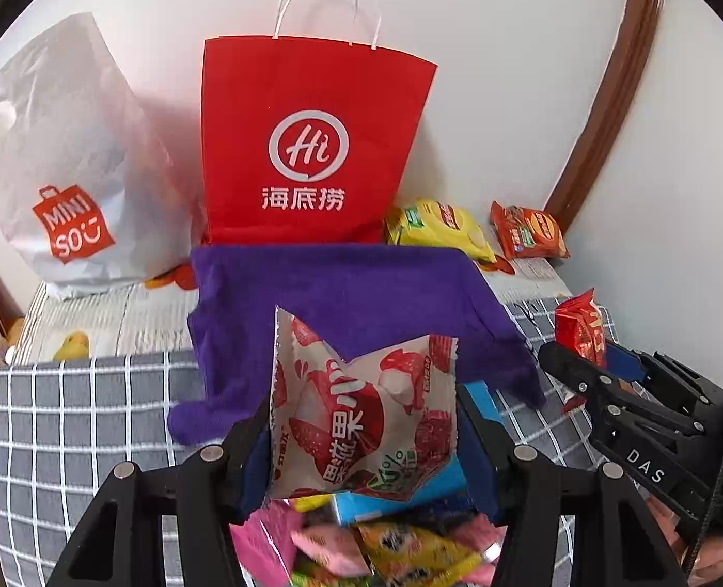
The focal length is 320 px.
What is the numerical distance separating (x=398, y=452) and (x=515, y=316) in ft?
1.27

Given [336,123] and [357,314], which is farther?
[357,314]

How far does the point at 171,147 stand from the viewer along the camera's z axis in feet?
1.13

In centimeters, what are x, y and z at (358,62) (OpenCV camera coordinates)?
(-0.4, -22.4, 24.8)

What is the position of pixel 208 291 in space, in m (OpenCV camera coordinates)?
(-0.155, -0.003, 0.296)

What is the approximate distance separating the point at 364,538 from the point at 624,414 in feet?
0.55

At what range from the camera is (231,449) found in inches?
2.83

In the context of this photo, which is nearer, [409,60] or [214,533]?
[214,533]

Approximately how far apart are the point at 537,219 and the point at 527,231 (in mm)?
62

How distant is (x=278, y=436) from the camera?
0.281 ft

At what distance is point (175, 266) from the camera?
353 mm

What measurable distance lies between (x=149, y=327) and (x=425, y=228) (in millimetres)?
386

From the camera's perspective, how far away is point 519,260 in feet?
1.80

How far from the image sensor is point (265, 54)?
0.722 feet

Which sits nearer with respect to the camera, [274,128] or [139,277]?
[274,128]

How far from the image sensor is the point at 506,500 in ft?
0.19

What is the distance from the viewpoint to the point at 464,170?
51.9 cm
